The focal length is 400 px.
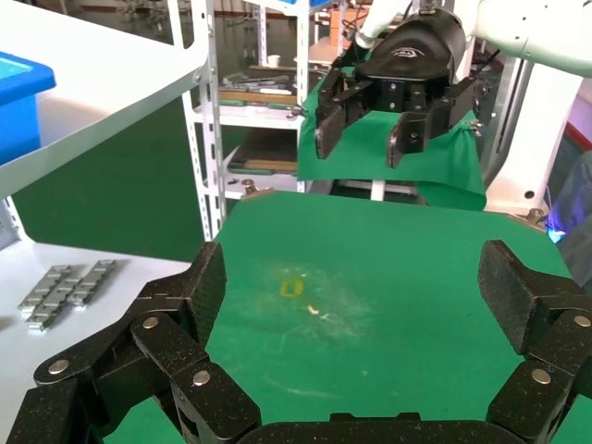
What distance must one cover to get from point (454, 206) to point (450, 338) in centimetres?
88.1

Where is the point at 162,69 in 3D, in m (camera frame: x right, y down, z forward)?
(-0.173, -0.199, 0.539)

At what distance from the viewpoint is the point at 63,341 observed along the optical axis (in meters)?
0.64

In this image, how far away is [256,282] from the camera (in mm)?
588

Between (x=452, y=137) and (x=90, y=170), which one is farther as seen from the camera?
(x=90, y=170)

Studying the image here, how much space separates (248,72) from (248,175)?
1.610 ft

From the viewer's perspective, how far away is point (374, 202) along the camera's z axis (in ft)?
2.58

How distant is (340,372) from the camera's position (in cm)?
46.3

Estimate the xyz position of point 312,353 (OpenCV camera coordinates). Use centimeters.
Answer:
(2.1, 16.0, 48.5)

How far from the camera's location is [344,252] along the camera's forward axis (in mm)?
653

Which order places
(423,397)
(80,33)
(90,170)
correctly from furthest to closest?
(90,170), (80,33), (423,397)

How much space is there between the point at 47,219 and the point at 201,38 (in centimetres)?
191.1

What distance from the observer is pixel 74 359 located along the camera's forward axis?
9.8 centimetres

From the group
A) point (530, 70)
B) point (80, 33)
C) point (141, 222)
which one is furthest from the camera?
point (141, 222)

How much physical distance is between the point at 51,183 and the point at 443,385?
257.0cm

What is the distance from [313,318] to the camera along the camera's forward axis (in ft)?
1.75

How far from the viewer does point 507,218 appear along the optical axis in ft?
2.47

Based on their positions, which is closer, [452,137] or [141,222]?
[452,137]

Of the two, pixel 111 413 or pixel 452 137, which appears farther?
pixel 452 137

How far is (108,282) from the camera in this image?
2.459 feet

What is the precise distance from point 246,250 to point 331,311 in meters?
0.18

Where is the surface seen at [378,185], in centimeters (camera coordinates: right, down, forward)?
(29.8, -13.0, 142.4)

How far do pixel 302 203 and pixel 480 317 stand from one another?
37.6cm
